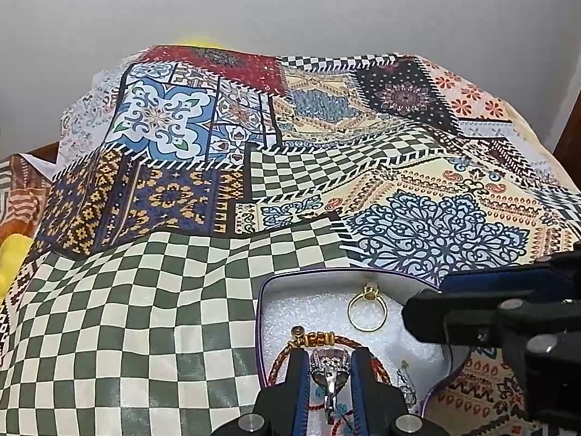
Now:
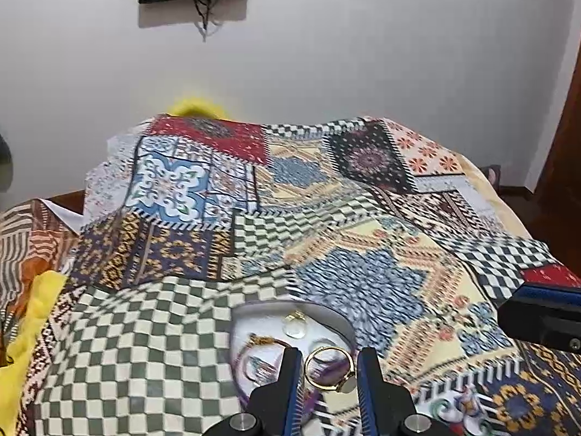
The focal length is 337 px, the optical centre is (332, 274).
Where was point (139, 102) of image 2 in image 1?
[135, 46]
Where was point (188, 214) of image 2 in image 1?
[188, 150]
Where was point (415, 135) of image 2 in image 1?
[453, 76]
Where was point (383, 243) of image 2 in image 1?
[461, 189]
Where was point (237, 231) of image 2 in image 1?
[253, 170]
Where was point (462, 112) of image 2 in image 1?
[485, 65]
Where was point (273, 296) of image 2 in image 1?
[320, 260]
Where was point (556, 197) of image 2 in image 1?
[577, 161]
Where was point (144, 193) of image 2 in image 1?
[130, 125]
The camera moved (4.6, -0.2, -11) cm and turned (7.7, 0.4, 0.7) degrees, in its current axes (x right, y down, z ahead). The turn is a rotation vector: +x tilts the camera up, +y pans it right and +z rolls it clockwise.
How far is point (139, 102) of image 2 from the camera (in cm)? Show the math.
Same point in image 1: (135, 46)
Lens distortion: too large to triangulate
Depth ~ 104.2 cm
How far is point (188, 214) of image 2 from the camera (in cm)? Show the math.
Same point in image 1: (188, 150)
Lens distortion: too large to triangulate
Depth ~ 44.2 cm
